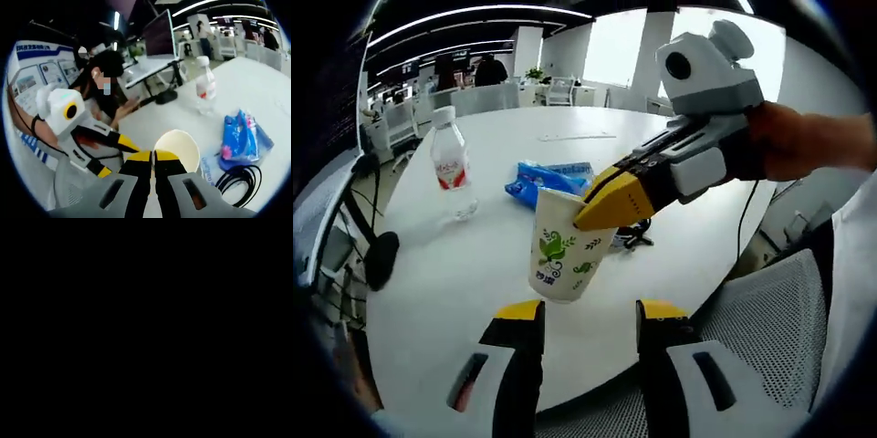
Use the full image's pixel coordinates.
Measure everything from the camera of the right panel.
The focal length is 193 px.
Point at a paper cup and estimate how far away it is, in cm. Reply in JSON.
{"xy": [566, 247], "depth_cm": 13.5}
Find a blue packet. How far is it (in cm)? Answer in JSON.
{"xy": [553, 176], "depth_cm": 31.4}
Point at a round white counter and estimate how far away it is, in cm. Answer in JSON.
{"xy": [457, 282], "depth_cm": 18.5}
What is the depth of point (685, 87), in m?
0.11
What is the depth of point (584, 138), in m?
0.61
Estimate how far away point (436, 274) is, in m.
0.18
